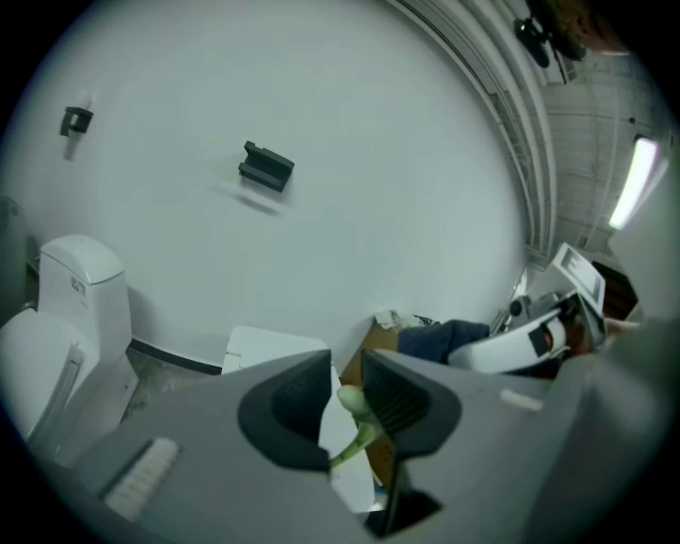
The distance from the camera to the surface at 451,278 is 43.6 inches.
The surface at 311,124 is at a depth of 18.8 inches.
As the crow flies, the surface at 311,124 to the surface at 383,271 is 29.4 inches.
